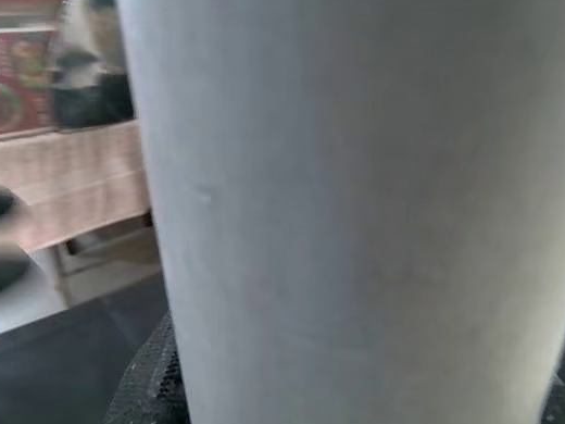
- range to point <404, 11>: 5 centimeters
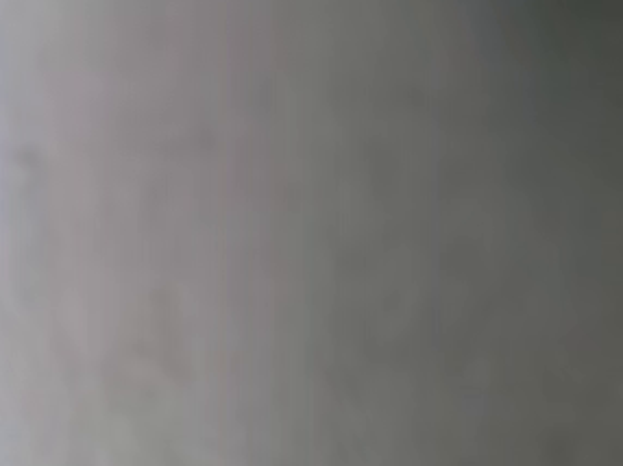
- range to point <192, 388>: 6 centimeters
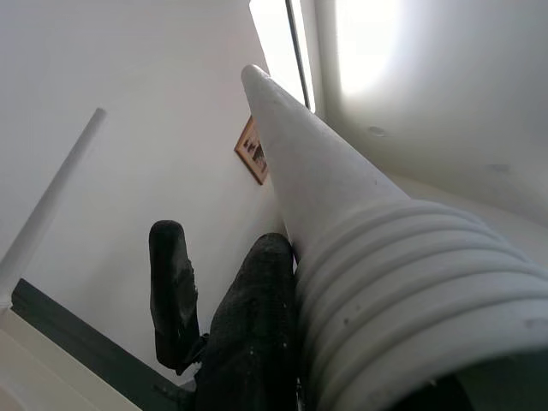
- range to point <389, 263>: 7 centimeters
